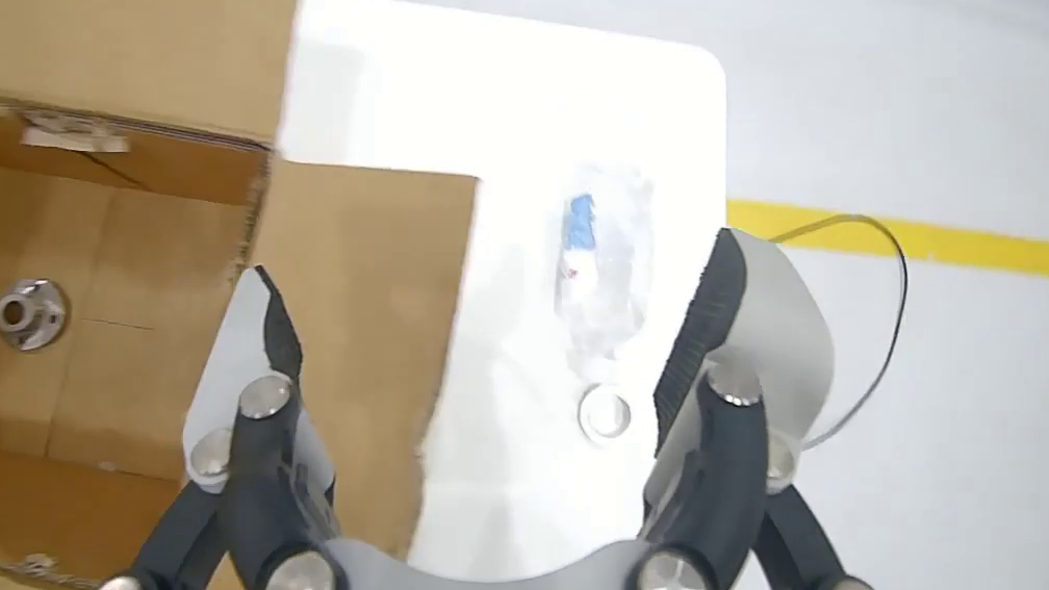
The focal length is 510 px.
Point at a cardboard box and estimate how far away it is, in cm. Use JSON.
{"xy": [73, 65], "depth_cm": 25.6}
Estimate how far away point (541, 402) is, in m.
0.422
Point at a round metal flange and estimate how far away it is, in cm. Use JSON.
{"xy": [31, 312], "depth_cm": 36.9}
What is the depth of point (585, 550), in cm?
40.6
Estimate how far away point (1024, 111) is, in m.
1.298
